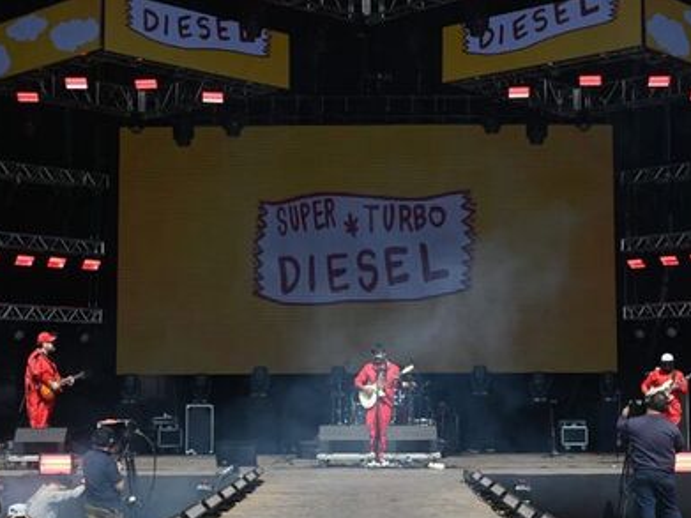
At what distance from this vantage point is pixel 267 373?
25.7m

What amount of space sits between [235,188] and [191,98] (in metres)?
2.41

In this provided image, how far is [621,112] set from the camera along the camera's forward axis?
27208 millimetres

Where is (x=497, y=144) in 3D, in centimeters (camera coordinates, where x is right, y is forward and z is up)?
(306, 2635, 231)

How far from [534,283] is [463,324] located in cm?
161

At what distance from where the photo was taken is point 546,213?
1027 inches

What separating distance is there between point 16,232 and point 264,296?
16.5 feet

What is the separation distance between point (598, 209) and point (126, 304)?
958 cm

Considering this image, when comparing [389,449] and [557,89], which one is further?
[557,89]

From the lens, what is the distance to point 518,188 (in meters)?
26.2

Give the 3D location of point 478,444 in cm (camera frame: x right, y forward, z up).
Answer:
(266, 2625, -373)

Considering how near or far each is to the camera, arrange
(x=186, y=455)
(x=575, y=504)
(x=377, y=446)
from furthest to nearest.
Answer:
(x=186, y=455), (x=377, y=446), (x=575, y=504)

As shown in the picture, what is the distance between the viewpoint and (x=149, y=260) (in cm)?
2626

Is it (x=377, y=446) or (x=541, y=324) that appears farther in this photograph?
(x=541, y=324)

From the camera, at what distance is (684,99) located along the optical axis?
24231 mm

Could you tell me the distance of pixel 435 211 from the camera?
26281mm

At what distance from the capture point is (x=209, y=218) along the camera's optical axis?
26438 mm

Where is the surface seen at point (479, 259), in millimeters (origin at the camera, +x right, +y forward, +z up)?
(2676, 26059, 0)

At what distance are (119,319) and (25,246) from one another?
7.63ft

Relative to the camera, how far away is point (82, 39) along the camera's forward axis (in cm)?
2112

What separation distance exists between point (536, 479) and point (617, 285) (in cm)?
1150

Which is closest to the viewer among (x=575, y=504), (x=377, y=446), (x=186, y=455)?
(x=575, y=504)

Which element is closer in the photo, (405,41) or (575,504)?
(575,504)
